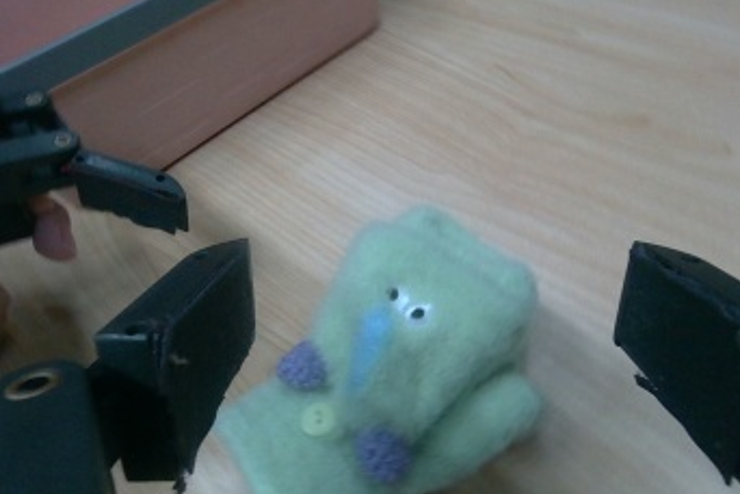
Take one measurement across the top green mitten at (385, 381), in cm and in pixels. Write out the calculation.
Actual size ≈ 7.1 cm
Opposite edges: (312, 325), (487, 460)
Size in the image = √((487 − 312)² + (460 − 325)²) = 221 px
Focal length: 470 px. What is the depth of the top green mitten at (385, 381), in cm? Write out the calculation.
Distance = focal length × actual size / size in the image = 470 × 7.1 / 221 = 15.1 cm
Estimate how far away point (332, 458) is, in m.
0.143
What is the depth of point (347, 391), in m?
0.144
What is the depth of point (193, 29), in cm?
24.2
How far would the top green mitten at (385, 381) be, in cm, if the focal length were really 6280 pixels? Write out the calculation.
Distance = focal length × actual size / size in the image = 6280 × 7.1 / 221 = 201.8 cm
